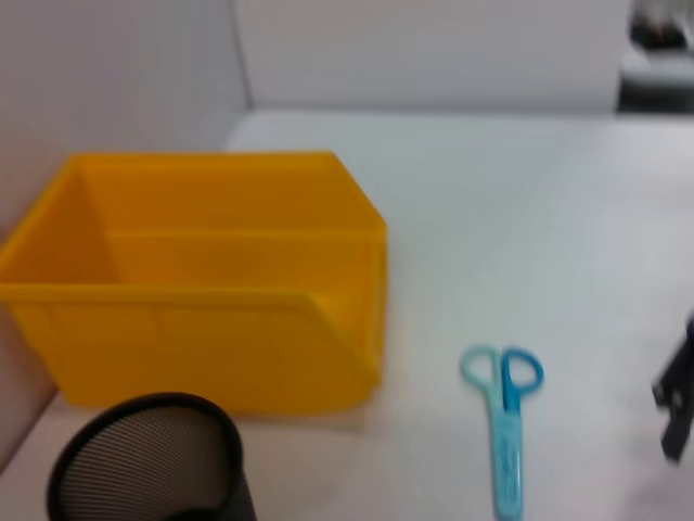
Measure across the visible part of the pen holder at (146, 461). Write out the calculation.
True size ≈ 8.2 cm
Edge pixels: (59, 456), (242, 456)
Size in the image = 242 − 59 = 183 px
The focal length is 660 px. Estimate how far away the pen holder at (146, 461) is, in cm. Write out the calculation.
Distance from the camera = focal length × true size ÷ size in the image = 660 × 8.2 ÷ 183 = 29.6 cm
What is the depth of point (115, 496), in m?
0.32
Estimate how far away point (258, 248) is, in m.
0.49
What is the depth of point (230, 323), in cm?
36.6
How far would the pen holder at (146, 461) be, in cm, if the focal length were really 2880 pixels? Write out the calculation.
Distance from the camera = focal length × true size ÷ size in the image = 2880 × 8.2 ÷ 183 = 129.0 cm
